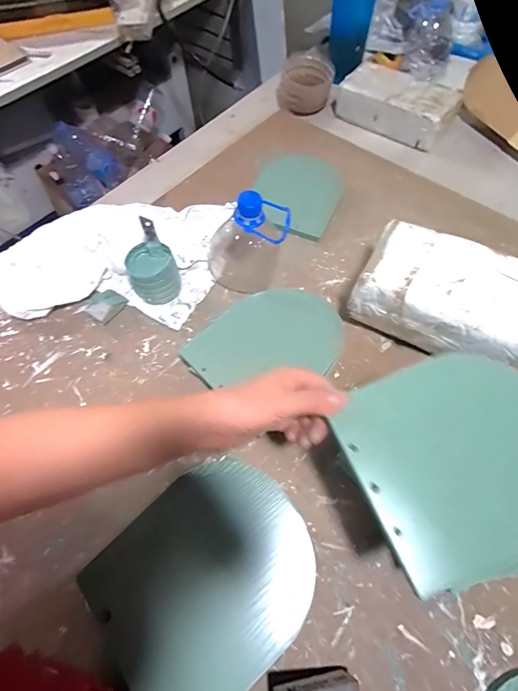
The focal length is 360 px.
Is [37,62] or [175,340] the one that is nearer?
[175,340]

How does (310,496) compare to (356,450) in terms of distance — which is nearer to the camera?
(356,450)

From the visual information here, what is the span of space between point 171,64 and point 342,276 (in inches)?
57.41

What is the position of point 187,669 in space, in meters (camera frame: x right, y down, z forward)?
(-0.053, 0.241, 0.266)

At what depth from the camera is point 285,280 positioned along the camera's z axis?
21.28 inches

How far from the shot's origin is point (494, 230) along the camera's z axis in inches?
22.46

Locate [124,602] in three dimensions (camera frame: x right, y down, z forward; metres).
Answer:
(-0.107, 0.204, 0.284)

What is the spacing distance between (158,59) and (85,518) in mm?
1687

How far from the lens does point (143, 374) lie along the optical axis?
0.476 m

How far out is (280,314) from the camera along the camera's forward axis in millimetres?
468

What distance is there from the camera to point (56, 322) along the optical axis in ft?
1.689

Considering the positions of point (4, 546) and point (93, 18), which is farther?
point (93, 18)

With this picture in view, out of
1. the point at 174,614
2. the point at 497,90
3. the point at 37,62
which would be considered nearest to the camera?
the point at 174,614

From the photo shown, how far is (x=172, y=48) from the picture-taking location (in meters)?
1.403

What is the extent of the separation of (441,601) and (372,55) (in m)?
1.041

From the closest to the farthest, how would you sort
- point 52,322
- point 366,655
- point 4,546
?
point 366,655, point 4,546, point 52,322

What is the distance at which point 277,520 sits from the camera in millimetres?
312

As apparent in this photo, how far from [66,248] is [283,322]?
339 mm

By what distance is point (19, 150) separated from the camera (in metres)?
1.326

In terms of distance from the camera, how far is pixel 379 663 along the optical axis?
338 mm

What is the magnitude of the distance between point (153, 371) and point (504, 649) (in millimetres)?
471

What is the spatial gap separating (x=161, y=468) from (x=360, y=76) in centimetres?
77.9

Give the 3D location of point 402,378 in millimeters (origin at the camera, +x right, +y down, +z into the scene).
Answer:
(123, 28, 305)
